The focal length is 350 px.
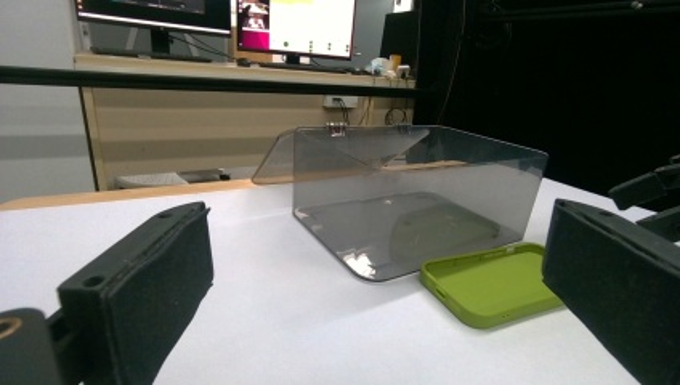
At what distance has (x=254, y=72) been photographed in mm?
1402

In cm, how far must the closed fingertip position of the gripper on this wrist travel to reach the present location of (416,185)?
16.5

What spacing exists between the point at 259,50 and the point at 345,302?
171.4cm

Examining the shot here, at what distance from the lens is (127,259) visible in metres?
0.063

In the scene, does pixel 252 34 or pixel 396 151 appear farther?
pixel 252 34

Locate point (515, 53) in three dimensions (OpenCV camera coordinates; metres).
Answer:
(0.610, -0.485, 1.206)

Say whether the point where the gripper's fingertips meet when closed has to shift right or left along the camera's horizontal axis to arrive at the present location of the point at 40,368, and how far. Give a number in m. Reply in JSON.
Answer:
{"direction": "left", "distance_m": 0.048}

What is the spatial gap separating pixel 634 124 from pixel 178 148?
1.484 meters

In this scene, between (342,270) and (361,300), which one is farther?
(342,270)

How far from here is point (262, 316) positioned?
0.239m

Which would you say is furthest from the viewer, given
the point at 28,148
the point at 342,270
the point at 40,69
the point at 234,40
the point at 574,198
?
the point at 234,40

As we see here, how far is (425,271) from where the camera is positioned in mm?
290

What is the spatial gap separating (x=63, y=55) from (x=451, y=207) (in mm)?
1281

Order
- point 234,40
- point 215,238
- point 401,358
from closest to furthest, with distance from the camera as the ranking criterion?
point 401,358, point 215,238, point 234,40

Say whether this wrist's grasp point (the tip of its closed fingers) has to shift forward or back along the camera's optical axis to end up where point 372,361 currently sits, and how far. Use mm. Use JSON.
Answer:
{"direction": "forward", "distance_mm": 96}

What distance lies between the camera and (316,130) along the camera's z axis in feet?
1.298

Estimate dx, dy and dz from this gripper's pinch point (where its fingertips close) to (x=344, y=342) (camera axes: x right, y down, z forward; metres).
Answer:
(-0.007, 0.089, 0.109)

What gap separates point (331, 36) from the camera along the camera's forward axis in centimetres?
181.8

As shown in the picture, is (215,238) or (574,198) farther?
(574,198)

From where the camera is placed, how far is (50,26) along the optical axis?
1022 millimetres

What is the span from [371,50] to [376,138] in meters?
2.643

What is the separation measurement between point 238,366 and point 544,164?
0.336 metres

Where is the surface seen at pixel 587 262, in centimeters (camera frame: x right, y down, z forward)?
(5.5, 1.5, 7.7)

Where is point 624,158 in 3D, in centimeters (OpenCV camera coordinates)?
(76.4, -9.3, 92.8)

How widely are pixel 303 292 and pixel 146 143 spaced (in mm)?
1283

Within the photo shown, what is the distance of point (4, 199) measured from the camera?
3.659 ft

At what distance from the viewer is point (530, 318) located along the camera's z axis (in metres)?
0.261
